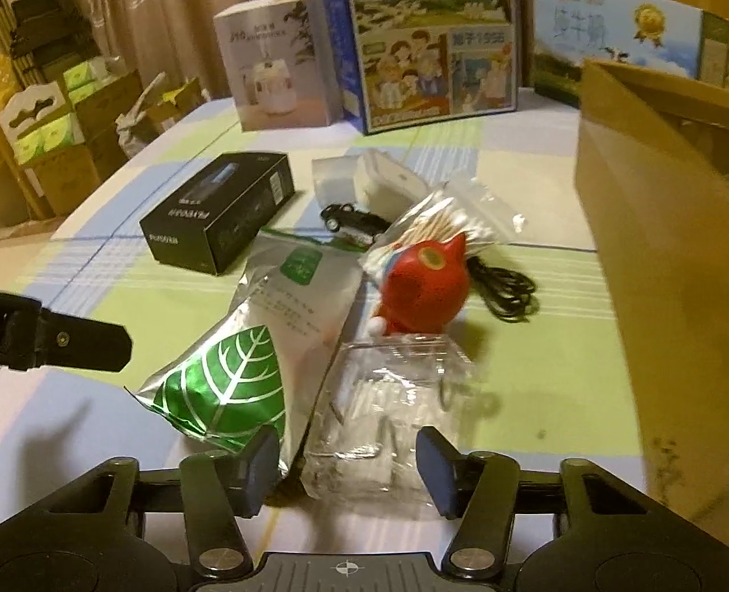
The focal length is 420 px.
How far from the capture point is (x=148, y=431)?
212 millimetres

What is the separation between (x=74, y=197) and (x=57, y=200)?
7.9cm

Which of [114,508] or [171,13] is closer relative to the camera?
[114,508]

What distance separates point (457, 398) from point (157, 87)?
1.284 meters

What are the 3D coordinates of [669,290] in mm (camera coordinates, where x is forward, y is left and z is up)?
(159, -138, 6)

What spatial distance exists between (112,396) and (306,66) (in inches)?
17.01

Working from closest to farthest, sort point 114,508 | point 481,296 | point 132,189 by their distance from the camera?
point 114,508, point 481,296, point 132,189

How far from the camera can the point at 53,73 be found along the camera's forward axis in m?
1.255

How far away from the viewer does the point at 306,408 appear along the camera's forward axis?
18.9 cm

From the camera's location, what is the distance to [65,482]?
186 millimetres

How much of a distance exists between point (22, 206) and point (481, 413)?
1.644m

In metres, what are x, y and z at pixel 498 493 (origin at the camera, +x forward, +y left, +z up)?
(0.075, -0.027, -0.038)

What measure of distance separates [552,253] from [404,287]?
15.7 centimetres

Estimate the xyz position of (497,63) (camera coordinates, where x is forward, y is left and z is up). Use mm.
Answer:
(469, -169, 296)

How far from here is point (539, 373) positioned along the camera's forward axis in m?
0.217

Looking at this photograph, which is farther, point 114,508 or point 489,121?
point 489,121

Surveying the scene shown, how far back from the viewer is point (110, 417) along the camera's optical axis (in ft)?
0.727

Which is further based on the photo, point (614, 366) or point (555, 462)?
point (614, 366)

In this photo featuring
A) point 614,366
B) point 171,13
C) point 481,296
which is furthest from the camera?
point 171,13

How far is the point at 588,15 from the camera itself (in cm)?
42.5

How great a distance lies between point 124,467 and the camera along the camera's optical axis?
0.076 metres

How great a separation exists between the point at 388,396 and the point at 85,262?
355mm

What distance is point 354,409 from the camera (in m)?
0.180
